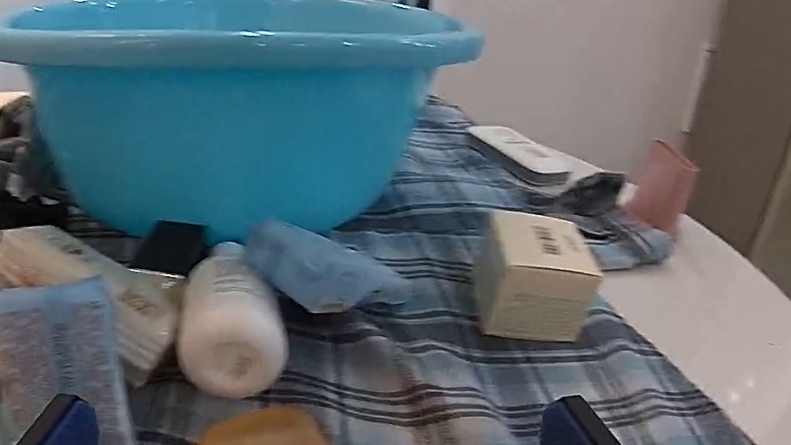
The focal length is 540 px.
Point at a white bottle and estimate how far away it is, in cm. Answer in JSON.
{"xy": [231, 327], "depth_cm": 17.9}
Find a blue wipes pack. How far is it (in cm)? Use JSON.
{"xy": [57, 353], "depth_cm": 14.8}
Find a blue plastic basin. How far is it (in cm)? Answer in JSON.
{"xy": [224, 117], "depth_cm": 21.4}
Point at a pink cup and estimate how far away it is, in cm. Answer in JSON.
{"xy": [663, 183], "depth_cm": 34.2}
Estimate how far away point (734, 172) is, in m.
1.277
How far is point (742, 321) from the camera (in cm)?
27.0
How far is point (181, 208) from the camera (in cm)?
25.0
